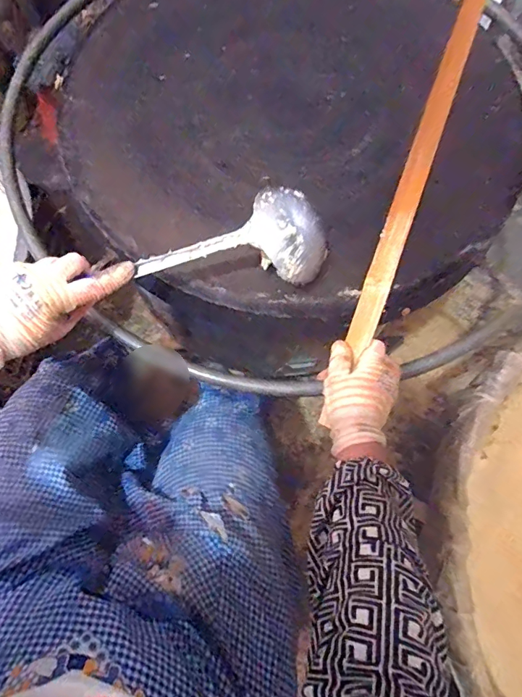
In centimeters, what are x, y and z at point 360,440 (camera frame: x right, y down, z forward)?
(10.0, 9.4, 44.3)

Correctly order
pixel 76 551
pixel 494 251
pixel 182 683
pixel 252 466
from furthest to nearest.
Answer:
1. pixel 494 251
2. pixel 252 466
3. pixel 76 551
4. pixel 182 683

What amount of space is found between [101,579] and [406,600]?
29.8 centimetres

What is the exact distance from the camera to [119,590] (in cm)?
43.3

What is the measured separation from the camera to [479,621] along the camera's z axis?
24.93 inches

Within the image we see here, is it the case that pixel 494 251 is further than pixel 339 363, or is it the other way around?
pixel 494 251

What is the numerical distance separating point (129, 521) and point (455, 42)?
0.651 meters

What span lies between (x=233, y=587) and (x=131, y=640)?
0.346ft

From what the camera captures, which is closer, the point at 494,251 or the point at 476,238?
the point at 476,238

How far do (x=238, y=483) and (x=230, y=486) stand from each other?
11mm

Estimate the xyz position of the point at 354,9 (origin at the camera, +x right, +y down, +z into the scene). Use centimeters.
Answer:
(14.6, -53.3, 69.0)

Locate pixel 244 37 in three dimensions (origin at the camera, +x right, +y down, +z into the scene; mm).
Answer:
(-25, -457, 637)

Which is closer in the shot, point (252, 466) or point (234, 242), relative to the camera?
point (234, 242)

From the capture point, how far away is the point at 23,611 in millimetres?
398

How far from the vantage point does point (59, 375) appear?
53.5 centimetres

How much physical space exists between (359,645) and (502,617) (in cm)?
43.7

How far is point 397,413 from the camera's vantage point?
1007 mm

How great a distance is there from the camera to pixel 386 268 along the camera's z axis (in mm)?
490

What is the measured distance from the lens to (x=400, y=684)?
0.948 ft

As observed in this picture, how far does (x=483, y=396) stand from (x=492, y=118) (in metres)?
0.383

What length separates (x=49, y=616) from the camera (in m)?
0.399

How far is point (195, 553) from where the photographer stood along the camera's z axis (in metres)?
0.454

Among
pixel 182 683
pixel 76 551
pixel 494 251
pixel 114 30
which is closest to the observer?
pixel 182 683
